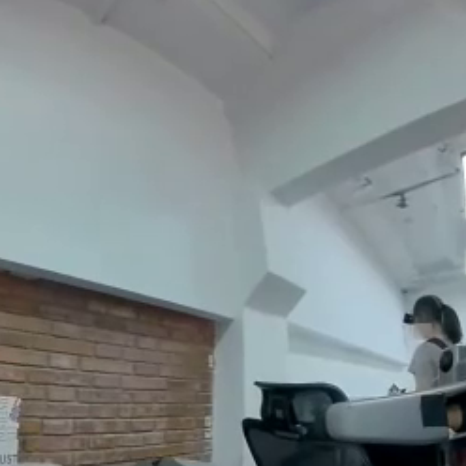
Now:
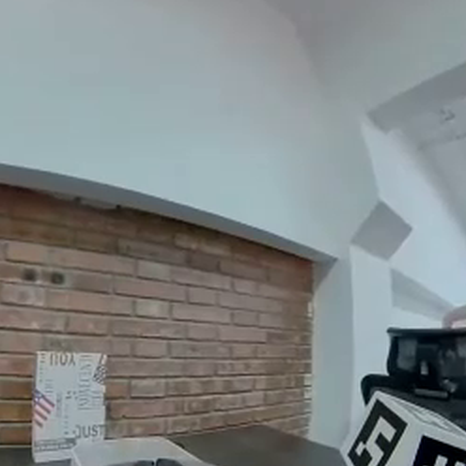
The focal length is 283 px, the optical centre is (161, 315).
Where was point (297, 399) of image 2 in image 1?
[197, 438]
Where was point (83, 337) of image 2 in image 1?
[5, 383]
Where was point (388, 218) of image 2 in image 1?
[279, 285]
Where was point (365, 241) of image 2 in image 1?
[259, 303]
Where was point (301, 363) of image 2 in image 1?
[201, 407]
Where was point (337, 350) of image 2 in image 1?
[231, 396]
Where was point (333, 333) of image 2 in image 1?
[229, 382]
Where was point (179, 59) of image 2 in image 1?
[103, 151]
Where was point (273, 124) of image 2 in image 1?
[181, 206]
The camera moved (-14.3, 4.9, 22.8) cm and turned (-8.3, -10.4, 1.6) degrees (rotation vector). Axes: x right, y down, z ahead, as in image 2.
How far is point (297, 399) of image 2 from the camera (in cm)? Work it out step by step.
In image 1: (197, 438)
Lens distortion: too large to triangulate
Depth by eye ≈ 113.1 cm
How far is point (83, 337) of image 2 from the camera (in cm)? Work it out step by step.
In image 1: (5, 383)
Lens distortion: too large to triangulate
Depth by eye ≈ 76.2 cm
